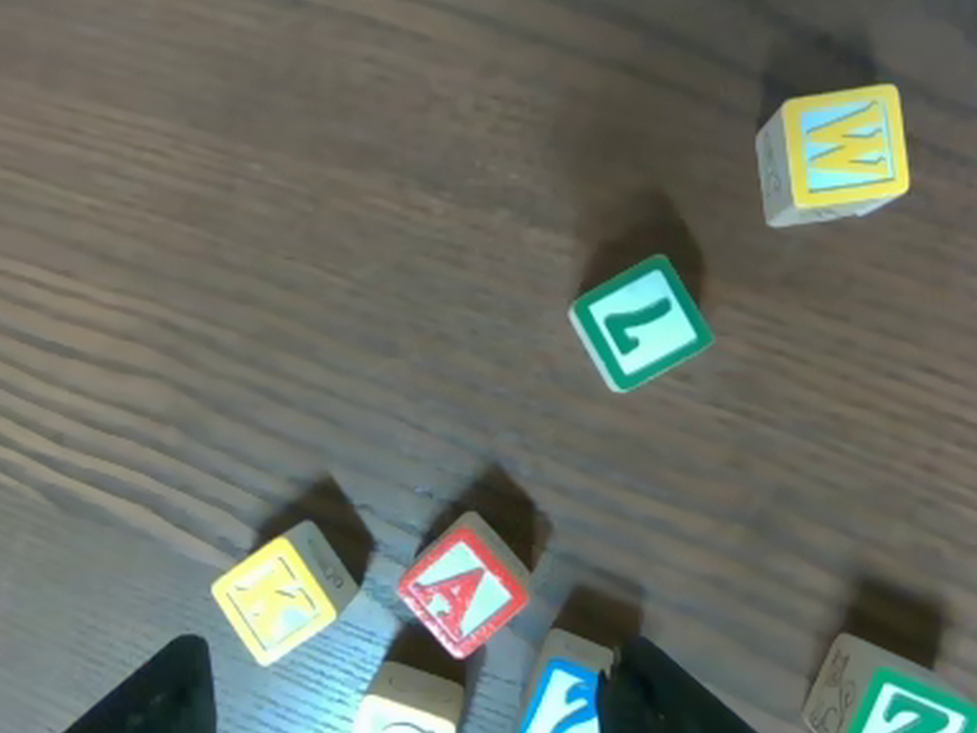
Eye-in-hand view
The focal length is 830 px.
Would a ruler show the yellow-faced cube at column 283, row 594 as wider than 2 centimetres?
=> Yes
